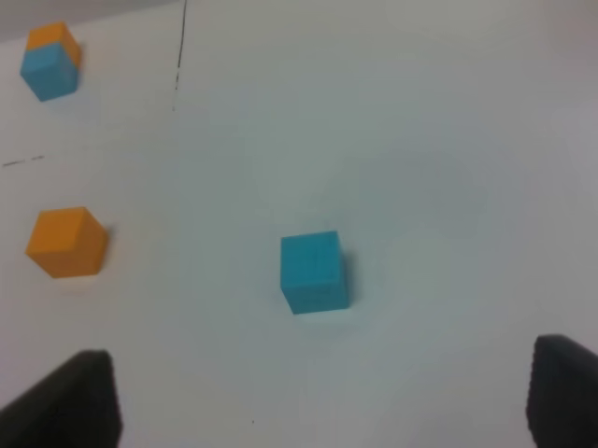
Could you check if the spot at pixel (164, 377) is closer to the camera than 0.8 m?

yes

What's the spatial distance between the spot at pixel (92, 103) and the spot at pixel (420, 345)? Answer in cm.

41.1 cm

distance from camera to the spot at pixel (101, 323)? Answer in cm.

42.4 cm

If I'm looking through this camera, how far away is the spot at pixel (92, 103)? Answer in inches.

23.0 in

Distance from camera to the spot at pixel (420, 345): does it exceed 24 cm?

yes

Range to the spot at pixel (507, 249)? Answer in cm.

40.1 cm

